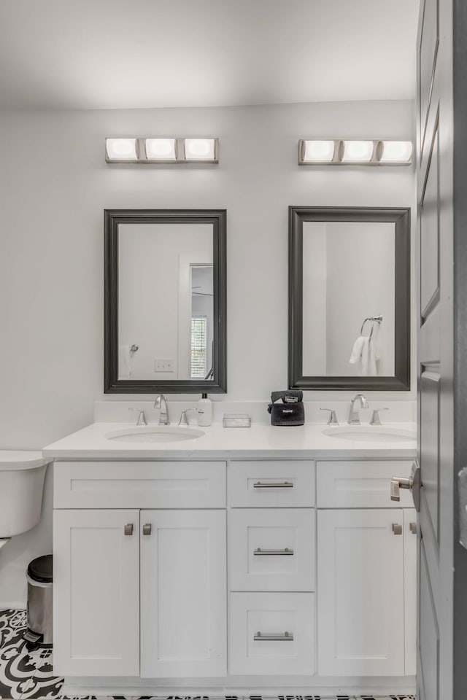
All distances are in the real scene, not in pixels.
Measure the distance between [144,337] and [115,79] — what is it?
1157 millimetres

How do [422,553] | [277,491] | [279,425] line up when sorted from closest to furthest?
[422,553]
[277,491]
[279,425]

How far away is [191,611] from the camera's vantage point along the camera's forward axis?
1.56m

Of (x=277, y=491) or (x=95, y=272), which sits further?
(x=95, y=272)

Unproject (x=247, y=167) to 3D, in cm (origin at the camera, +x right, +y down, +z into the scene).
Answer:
(7, -89, 211)

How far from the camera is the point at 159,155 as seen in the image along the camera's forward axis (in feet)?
6.80

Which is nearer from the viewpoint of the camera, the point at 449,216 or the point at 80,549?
the point at 449,216

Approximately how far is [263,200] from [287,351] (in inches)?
29.2

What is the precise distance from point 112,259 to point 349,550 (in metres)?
1.62

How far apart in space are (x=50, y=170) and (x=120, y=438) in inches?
53.0

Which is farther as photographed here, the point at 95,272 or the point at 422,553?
the point at 95,272

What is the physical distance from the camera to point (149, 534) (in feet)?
5.10

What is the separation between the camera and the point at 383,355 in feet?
6.86

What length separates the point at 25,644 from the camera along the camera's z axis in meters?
1.86

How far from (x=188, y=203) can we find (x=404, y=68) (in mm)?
1106

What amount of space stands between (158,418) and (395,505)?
1.11 m

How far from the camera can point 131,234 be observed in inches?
83.0

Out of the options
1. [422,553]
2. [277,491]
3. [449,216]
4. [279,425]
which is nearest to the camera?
[449,216]

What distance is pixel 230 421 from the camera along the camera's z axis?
6.57ft

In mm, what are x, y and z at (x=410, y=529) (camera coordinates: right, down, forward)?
(634, 642, 1556)

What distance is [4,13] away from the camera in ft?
5.14

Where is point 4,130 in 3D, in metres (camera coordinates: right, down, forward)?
(-1.12, -1.08, 2.13)

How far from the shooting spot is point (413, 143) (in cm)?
211
